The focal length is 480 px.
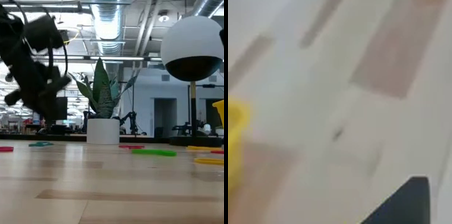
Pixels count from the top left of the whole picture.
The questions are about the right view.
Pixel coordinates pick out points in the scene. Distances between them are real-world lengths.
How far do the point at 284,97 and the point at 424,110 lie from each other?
0.337ft

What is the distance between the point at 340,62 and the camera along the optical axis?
1.258ft

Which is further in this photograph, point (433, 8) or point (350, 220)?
point (433, 8)

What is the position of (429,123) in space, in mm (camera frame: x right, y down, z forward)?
(65, 8, 338)

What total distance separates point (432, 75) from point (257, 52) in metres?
0.14

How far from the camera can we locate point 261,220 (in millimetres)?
289

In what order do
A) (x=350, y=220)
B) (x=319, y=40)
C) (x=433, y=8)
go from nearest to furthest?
1. (x=350, y=220)
2. (x=319, y=40)
3. (x=433, y=8)

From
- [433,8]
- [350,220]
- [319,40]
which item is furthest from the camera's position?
[433,8]

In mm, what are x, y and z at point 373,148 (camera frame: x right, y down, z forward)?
(24, 25, 324)

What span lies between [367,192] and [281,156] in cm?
6.2

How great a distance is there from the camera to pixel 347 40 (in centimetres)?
40.2

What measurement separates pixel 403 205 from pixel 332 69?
11.60 inches

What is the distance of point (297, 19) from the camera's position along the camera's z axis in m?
0.42

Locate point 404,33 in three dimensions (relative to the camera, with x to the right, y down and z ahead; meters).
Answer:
(0.056, -0.068, 0.409)

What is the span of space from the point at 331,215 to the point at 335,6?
212 mm

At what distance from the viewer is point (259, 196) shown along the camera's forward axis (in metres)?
0.30

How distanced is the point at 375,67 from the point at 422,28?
6.7 cm

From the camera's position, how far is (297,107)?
0.35m

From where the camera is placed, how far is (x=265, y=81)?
36.8 cm

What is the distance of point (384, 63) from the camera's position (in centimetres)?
38.2

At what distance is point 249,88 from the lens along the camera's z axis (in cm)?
36.3
